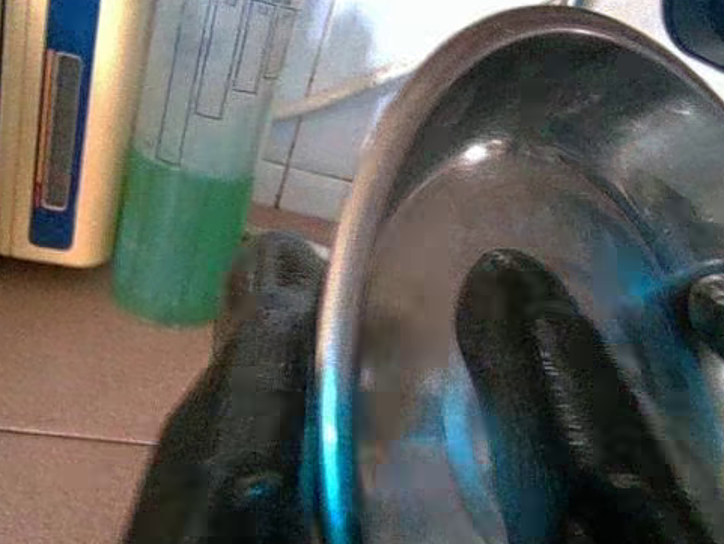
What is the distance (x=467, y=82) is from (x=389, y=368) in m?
0.055

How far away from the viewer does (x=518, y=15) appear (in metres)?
0.115

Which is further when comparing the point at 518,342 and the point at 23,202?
the point at 23,202

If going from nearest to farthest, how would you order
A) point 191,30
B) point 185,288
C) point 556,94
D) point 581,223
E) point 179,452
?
point 179,452, point 556,94, point 581,223, point 191,30, point 185,288

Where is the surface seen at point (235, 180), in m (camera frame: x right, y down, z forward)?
(-0.058, -0.042, 0.275)

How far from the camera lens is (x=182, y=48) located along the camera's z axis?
0.243 meters

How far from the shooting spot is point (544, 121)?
147 mm

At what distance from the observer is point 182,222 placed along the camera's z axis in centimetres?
27.5

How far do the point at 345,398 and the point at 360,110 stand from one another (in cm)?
41.5

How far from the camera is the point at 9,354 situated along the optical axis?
248 mm

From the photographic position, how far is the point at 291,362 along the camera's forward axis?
2.75 inches

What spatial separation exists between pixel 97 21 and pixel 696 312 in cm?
23.6

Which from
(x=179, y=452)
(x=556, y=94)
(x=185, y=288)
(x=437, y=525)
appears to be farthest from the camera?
(x=185, y=288)

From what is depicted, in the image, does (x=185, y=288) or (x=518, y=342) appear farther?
(x=185, y=288)

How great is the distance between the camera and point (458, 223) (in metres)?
0.135

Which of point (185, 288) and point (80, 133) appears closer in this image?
point (80, 133)

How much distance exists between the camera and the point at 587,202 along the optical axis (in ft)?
0.538

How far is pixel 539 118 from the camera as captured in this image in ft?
0.475

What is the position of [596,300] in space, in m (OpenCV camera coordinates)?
(0.063, 0.008, 0.164)

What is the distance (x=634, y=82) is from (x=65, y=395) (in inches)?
8.95

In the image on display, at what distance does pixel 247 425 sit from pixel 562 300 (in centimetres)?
4.6

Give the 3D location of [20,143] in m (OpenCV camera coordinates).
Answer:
(-0.143, -0.054, 0.249)
